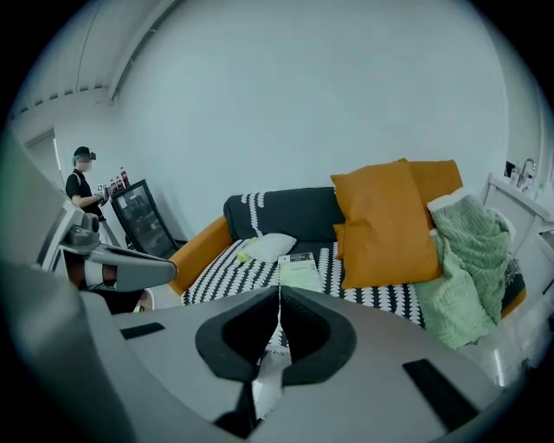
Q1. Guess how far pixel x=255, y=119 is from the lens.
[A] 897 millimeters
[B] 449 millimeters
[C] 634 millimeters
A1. C

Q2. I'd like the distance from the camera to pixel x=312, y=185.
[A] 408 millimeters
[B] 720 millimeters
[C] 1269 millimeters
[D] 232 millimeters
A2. B

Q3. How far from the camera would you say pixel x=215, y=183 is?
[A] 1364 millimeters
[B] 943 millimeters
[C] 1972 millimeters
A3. B

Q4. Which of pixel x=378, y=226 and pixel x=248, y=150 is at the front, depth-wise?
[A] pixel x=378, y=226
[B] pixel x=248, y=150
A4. A

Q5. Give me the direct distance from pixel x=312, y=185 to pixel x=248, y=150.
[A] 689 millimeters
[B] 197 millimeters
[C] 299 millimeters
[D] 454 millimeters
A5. D

